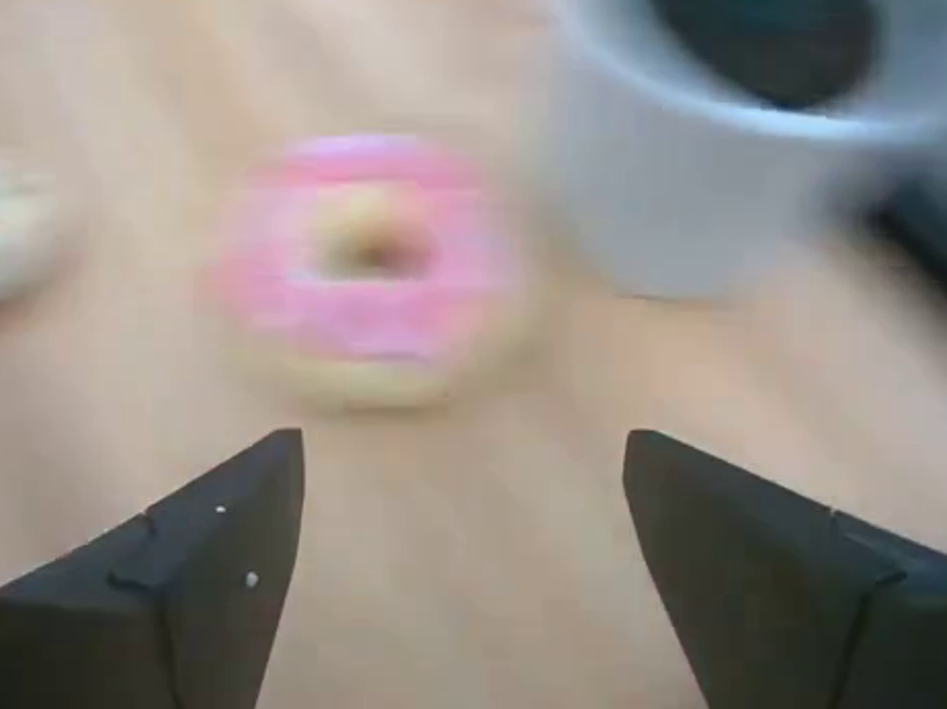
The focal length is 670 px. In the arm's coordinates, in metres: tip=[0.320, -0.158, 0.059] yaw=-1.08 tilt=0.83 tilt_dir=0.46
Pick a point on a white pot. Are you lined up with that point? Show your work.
White pot: pixel (745, 113)
Spot straight below the gripper: (442, 545)
Offset right in the image: about 0.065 m
Offset up in the image: about 0.084 m
Image right, in the arm's axes = (cos(yaw), sin(yaw)) = (cos(-1.08), sin(-1.08)) = (0.471, -0.882)
Image up, in the arm's axes = (-sin(yaw), cos(yaw)) = (0.882, 0.471)
Move = offset right * image right + offset up * image up = 0.065 * (0.471, -0.882) + 0.084 * (0.882, 0.471) = (0.105, -0.018) m
Goal = tip + move = (0.320, -0.158) + (0.105, -0.018) = (0.425, -0.176) m
Length of the move = sqrt(0.105^2 + (-0.018)^2) = 0.107 m
Lined up (within 0.02 m)? 0.107 >= 0.02, so no
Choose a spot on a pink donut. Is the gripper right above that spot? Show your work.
Pink donut: pixel (365, 269)
Spot straight below the gripper: (442, 545)
Offset right in the image: about -0.022 m
Offset up in the image: about 0.067 m
Image right, in the arm's axes = (cos(yaw), sin(yaw)) = (cos(-1.08), sin(-1.08)) = (0.471, -0.882)
Image up, in the arm's axes = (-sin(yaw), cos(yaw)) = (0.882, 0.471)
Move = offset right * image right + offset up * image up = -0.022 * (0.471, -0.882) + 0.067 * (0.882, 0.471) = (0.049, 0.051) m
Goal = tip + move = (0.320, -0.158) + (0.049, 0.051) = (0.369, -0.107) m
Length of the move = sqrt(0.049^2 + 0.051^2) = 0.071 m
Lined up (within 0.02 m)? 0.071 >= 0.02, so no
